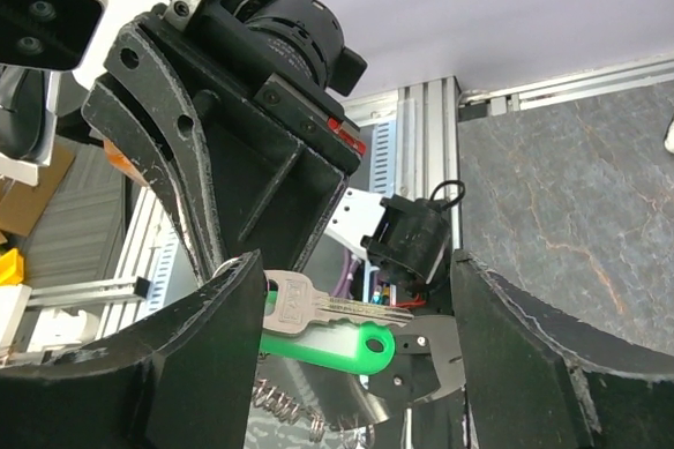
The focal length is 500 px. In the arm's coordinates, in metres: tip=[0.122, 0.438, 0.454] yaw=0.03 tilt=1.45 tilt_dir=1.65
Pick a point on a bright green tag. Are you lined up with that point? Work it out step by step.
Bright green tag: at (341, 348)
Spot straight below the gripper: (522, 434)
Error right in the image ≈ -0.011 m
Error up in the image ≈ -0.023 m (as if seen from straight overhead; perspective puts the point's pixel above the landing spot)
Image right, in the arm's axes = (cos(yaw), sin(yaw)) = (cos(0.03), sin(0.03)) = (1.000, 0.030)
Image up, in the arm's axes = (-sin(yaw), cos(yaw)) = (-0.030, 1.000)
Move = error right × image right + error up × image up = -0.011 × (1.000, 0.030) + (-0.023) × (-0.030, 1.000) = (-0.010, -0.023) m
New position = tip + move = (0.122, 0.438) + (-0.010, -0.023) = (0.112, 0.415) m
Distance to move = √((-0.010)² + (-0.023)²) = 0.025 m
Lined up (within 0.02 m)? 0.025 ≥ 0.02, so no
